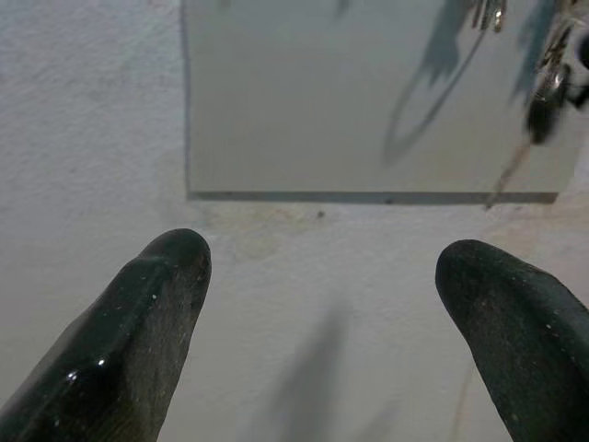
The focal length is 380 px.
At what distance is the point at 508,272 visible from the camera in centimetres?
7.8

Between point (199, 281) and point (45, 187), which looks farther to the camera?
point (45, 187)

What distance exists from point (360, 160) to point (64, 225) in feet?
0.65

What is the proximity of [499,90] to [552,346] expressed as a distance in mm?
238

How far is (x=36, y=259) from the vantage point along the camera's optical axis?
246 millimetres

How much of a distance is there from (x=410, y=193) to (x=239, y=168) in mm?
126

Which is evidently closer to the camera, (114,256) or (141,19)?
(141,19)

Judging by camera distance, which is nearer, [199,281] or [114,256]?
[199,281]

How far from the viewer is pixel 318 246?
284 mm

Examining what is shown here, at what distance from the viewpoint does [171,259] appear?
0.264 feet

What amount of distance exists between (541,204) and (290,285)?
0.708 ft

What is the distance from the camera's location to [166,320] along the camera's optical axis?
72 millimetres

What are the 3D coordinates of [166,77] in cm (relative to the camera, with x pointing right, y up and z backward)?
(-7.6, 8.2, -21.4)

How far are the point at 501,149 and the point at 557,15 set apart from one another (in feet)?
0.29

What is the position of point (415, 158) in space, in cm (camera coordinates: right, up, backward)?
(8.1, 4.4, -26.4)

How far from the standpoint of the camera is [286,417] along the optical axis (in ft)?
1.20

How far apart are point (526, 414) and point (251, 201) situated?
0.21m

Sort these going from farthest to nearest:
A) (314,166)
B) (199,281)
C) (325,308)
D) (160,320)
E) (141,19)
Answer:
(325,308), (314,166), (141,19), (199,281), (160,320)

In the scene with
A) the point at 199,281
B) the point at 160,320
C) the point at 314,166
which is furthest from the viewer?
the point at 314,166

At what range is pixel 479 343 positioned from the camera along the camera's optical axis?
0.275 feet

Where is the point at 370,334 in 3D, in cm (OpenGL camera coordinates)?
(6.3, -10.1, -33.7)

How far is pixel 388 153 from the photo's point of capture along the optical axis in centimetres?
25.9

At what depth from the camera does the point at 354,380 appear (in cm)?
36.0
